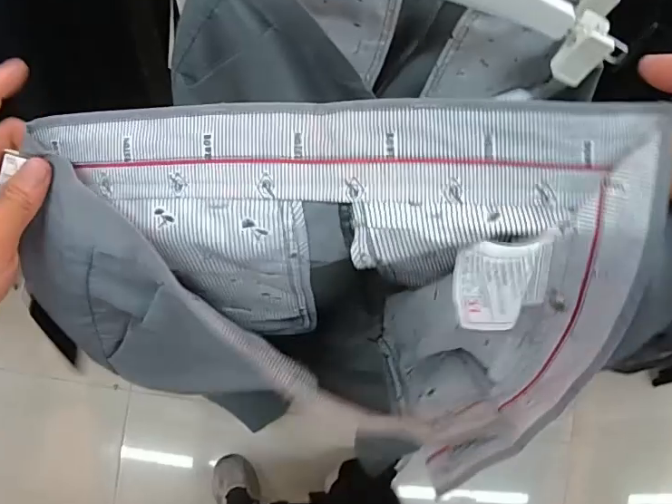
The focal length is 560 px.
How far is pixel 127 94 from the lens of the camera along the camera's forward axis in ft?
2.567

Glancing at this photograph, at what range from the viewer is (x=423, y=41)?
17.96 inches

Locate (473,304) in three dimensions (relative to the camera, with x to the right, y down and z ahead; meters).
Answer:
(0.063, 0.022, 0.250)

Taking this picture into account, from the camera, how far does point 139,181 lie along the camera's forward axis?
247mm

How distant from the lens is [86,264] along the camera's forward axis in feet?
0.895

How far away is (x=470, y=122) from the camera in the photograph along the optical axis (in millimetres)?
216

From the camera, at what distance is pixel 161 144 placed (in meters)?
0.243

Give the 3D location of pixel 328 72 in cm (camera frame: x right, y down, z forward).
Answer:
(-0.2, -16.2, 48.6)

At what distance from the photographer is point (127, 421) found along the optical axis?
130.6cm

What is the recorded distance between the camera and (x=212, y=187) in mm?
246

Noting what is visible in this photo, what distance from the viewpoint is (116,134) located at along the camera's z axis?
0.244m

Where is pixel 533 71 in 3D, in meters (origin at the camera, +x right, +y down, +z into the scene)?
(0.184, -0.167, 0.469)

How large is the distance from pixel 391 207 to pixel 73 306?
0.660ft
